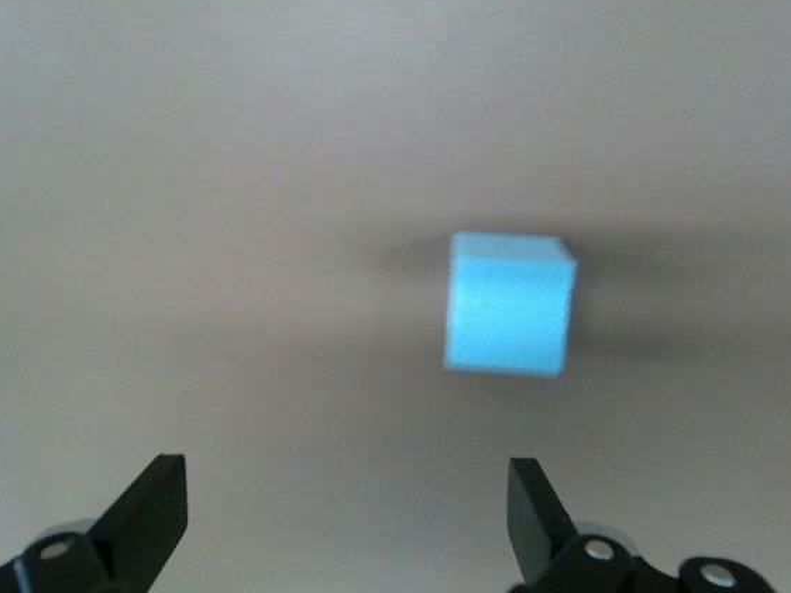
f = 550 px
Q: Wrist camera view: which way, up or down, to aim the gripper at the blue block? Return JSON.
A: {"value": "up"}
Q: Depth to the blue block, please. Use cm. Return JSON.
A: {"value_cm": 25.4}
